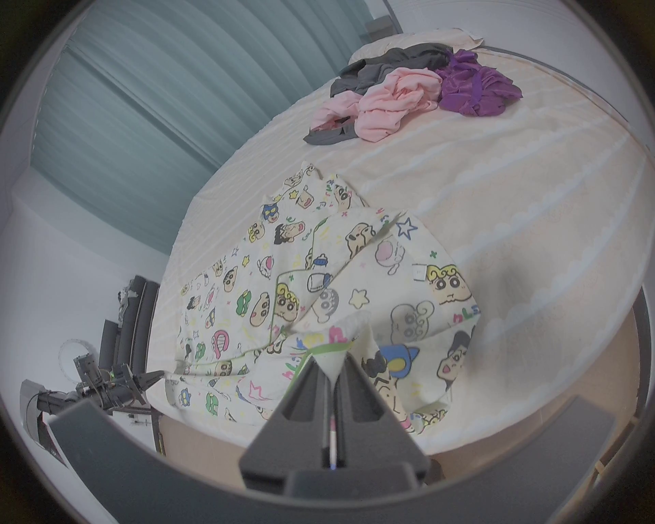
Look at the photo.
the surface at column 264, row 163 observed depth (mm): 541
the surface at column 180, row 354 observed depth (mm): 336
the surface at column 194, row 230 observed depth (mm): 705
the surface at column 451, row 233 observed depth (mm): 160
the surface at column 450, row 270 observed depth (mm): 145
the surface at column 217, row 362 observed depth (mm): 251
